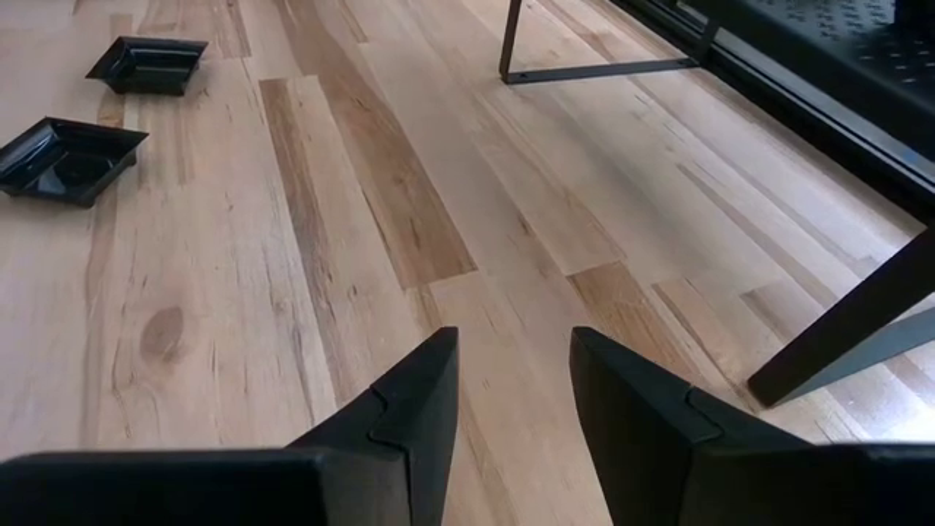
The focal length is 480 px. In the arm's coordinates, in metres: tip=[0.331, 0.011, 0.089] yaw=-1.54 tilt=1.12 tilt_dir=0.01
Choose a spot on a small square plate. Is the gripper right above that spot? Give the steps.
Small square plate: pixel (69, 155)
Going straight down, the gripper lands at: (495, 495)
Error right in the picture ≈ -0.249 m
Error up in the picture ≈ 0.175 m
Picture right, in the arm's axes = (cos(yaw), sin(yaw)) = (cos(-1.54), sin(-1.54)) = (0.031, -1.000)
Picture up, in the arm's axes = (-sin(yaw), cos(yaw)) = (1.000, 0.031)
Move = error right · picture right + error up · picture up = -0.249 · (0.031, -1.000) + 0.175 · (1.000, 0.031) = (0.167, 0.254) m
New position = tip + move = (0.331, 0.011) + (0.167, 0.254) = (0.498, 0.265) m
Length of the move = √(0.167² + 0.254²) = 0.304 m
Lined up (within 0.02 m)? 0.304 ≥ 0.02, so no
